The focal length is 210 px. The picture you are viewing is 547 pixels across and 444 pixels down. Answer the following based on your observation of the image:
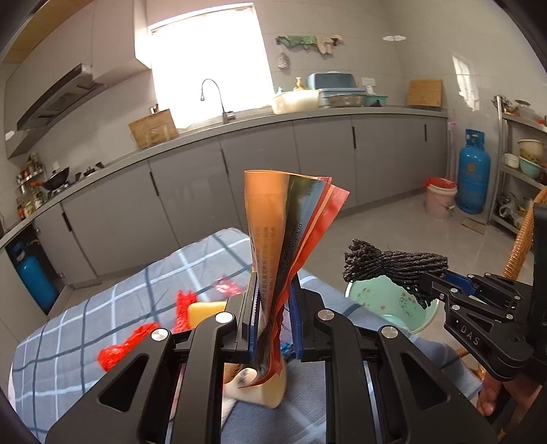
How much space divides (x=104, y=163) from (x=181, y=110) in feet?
2.721

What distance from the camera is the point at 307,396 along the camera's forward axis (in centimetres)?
18.0

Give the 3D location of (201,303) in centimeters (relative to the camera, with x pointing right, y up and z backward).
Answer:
(-10.3, -11.7, -28.3)

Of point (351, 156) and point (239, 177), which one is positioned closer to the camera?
point (239, 177)

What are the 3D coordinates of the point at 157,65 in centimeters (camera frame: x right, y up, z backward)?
(-91.9, 129.1, -115.9)

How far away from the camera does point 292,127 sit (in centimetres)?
111.8

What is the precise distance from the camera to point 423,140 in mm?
1341

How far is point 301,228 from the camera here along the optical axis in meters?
0.081

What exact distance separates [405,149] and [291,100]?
0.983 meters

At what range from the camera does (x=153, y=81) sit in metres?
1.214

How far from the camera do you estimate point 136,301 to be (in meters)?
0.361

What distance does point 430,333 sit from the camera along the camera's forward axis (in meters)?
0.579

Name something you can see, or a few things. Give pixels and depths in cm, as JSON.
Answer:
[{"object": "flattened snack bag", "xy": [287, 239], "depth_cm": 8.3}]

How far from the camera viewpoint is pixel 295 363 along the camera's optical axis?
226 mm

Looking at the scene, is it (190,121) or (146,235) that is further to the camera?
(190,121)

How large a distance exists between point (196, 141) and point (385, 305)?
1134mm

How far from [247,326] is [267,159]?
1175 mm

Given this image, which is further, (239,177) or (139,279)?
(239,177)
